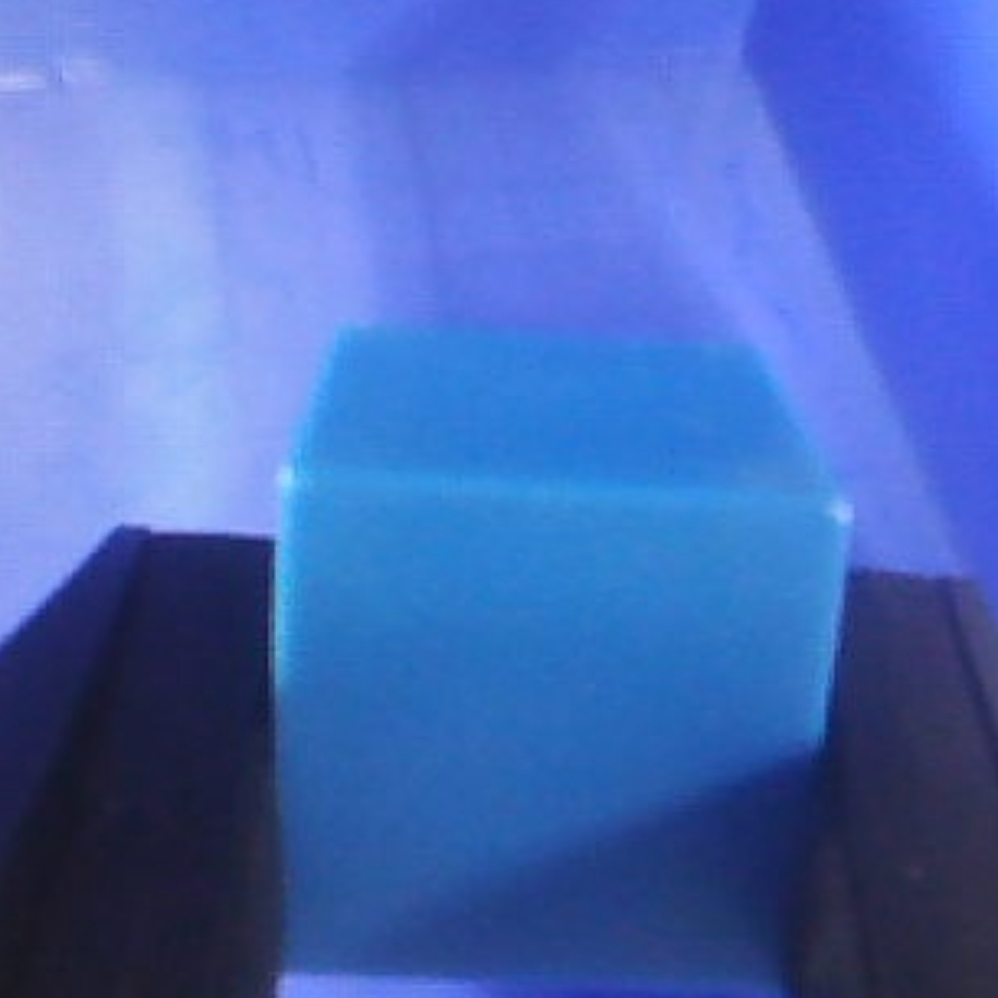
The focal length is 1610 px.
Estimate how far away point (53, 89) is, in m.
0.517
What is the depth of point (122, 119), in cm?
51.3
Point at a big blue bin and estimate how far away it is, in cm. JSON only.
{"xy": [44, 17], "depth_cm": 49.9}
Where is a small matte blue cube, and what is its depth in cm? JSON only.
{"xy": [561, 567], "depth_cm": 9.3}
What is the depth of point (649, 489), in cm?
9.2
